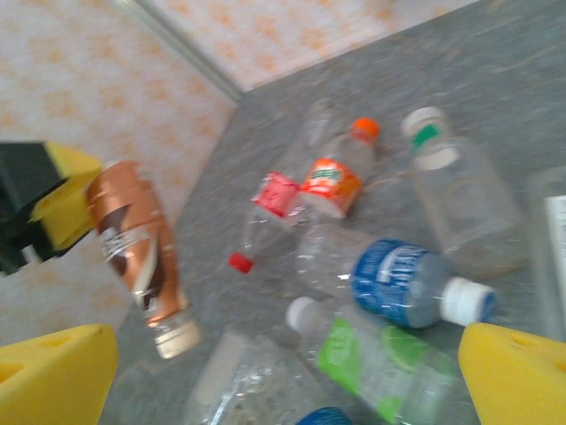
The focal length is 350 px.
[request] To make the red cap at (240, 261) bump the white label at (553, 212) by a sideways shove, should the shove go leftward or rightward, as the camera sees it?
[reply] Rightward
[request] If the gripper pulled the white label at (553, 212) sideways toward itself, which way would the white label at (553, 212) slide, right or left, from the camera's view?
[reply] Left
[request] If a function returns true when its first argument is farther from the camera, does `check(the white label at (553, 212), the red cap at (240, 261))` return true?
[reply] No
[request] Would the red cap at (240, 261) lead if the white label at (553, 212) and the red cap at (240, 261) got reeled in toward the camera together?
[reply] No
